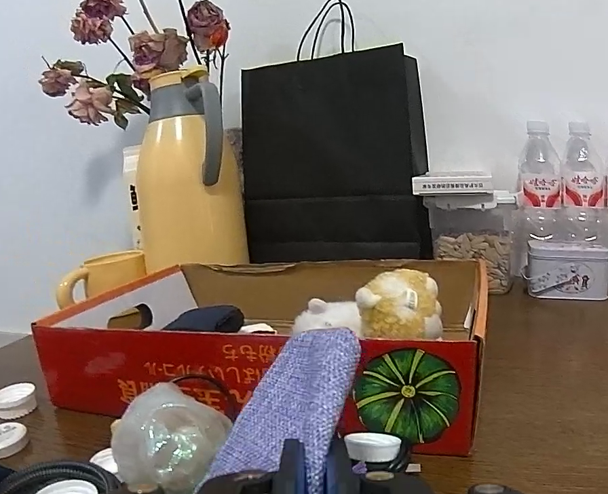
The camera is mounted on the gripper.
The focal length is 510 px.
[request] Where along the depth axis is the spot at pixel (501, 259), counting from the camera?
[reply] The camera is 592 millimetres from the spot at pixel (501, 259).
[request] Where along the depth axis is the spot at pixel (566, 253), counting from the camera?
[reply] The camera is 554 millimetres from the spot at pixel (566, 253).
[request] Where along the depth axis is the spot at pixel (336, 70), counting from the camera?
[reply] The camera is 662 millimetres from the spot at pixel (336, 70).
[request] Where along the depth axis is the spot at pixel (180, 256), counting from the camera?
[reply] The camera is 618 millimetres from the spot at pixel (180, 256).
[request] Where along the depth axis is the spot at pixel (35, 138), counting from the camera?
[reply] The camera is 1054 millimetres from the spot at pixel (35, 138).
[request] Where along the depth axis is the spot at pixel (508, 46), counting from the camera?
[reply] The camera is 662 millimetres from the spot at pixel (508, 46).
